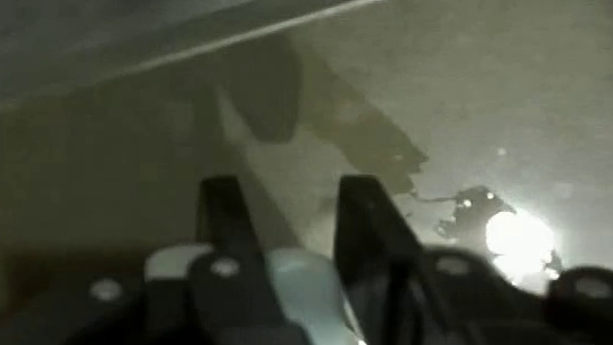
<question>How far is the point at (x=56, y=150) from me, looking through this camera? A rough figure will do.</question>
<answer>That's 19 centimetres.</answer>
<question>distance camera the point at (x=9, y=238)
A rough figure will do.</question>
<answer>I'd estimate 19 centimetres.</answer>
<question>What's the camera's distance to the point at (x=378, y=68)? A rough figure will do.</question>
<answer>I'd estimate 19 centimetres.</answer>
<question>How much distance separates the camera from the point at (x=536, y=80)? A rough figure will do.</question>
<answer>Looks like 20 centimetres.</answer>
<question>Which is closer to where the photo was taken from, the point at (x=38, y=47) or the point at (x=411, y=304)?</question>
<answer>The nearer one is the point at (x=411, y=304).</answer>
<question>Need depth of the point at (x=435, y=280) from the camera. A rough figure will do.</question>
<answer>The point at (x=435, y=280) sits about 13 centimetres away.</answer>
